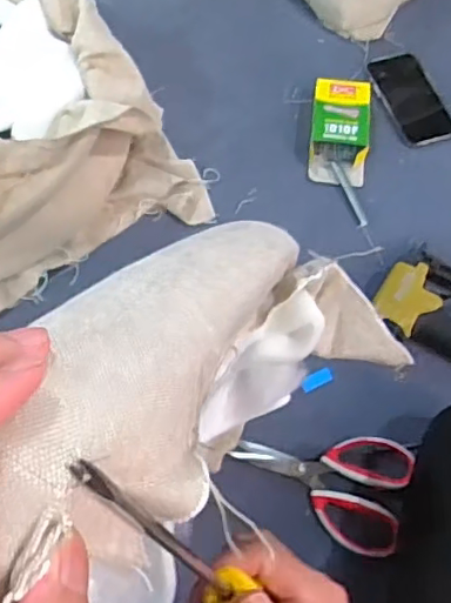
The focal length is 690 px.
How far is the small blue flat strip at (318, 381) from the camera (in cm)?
77.9
